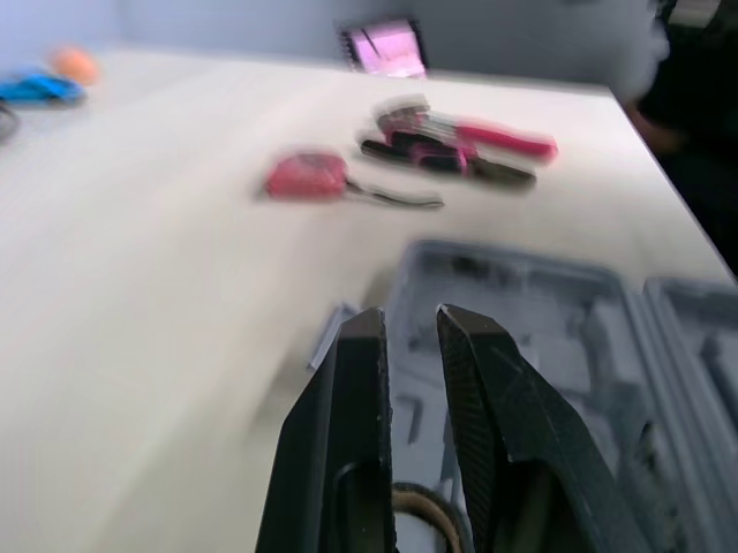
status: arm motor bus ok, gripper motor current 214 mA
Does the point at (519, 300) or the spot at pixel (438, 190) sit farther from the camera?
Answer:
The spot at pixel (438, 190).
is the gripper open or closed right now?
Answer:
it's partly open
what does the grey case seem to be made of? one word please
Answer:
plastic
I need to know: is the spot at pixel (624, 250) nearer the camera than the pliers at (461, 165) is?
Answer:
Yep.
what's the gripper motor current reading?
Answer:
the gripper motor current is 214 mA.
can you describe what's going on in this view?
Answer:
the camera is looking past two dark gripper fingers at a pale tabletop with a grey plastic case lying open on it. further back there's a blurry red or pink item with a strap and a little pile of tools with pink and black parts. something blue and something orange sit off in the far left corner.
